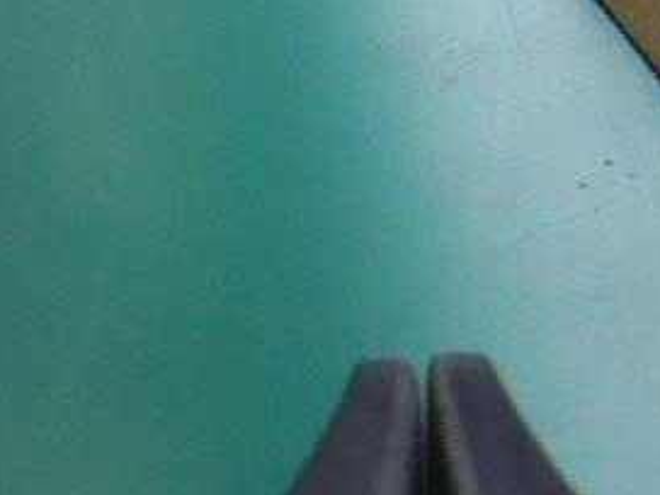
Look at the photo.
What's the distance to the spot at x=122, y=389 from the camera position? Roughly is fine. Answer: 381 mm
Which one is deeper in the image, the spot at x=117, y=161 or the spot at x=433, y=282? Answer: The spot at x=117, y=161
From the camera's point of view, which is nearer: the spot at x=389, y=40 or the spot at x=374, y=190? Answer: The spot at x=374, y=190
So how far away from us is the spot at x=205, y=464 in this picture? Roughly is fine. Answer: 354 mm
How far away from the viewer does the spot at x=105, y=445 sit? Roughly is fine. Answer: 367 mm
Between the spot at x=117, y=161 and the spot at x=105, y=445, what's the distance? Roughly is fine. Answer: 134 mm
